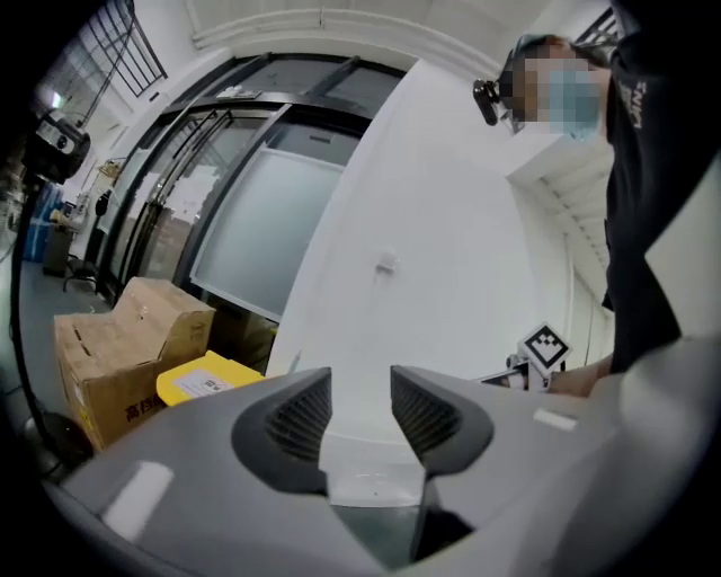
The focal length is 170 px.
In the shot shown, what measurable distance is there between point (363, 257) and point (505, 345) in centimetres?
116.1

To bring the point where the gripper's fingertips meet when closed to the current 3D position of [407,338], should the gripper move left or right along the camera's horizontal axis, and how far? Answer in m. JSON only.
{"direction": "right", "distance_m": 0.209}

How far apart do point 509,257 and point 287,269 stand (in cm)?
158.2

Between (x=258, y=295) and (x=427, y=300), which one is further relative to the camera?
(x=258, y=295)

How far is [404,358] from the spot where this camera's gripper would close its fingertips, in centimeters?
77.9

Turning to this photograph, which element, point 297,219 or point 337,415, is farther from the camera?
point 297,219

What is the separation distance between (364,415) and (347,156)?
1.81m

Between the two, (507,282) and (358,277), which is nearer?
(358,277)

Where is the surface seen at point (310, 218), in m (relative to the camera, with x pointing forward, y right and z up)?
(1.077, -0.363, 0.488)

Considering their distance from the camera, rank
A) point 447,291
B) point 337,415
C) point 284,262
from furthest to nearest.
point 284,262, point 447,291, point 337,415

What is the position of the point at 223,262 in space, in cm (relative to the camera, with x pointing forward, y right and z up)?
(94.6, -94.3, 18.6)

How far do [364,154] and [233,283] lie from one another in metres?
1.14

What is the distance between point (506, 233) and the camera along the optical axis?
104.5 cm

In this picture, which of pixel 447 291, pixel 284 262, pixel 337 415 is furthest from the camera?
pixel 284 262

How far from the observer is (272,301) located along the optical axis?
99.8 centimetres

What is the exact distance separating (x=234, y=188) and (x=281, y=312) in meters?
0.99

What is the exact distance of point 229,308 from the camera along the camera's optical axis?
106.1 centimetres

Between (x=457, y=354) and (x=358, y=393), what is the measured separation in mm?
596

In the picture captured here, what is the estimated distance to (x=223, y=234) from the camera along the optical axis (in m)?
0.95

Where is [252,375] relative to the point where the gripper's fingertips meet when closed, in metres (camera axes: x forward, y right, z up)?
(0.420, -0.423, -0.270)

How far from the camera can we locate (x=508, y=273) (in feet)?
3.34

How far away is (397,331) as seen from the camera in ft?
2.64

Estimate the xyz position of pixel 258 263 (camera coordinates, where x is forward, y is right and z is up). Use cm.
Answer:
(99.5, -68.4, 17.3)

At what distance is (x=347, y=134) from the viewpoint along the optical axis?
4.095ft

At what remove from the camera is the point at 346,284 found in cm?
77.1

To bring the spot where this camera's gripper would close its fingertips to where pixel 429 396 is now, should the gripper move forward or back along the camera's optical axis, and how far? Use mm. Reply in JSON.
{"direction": "back", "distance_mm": 36}

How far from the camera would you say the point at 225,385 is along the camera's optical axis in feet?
1.30
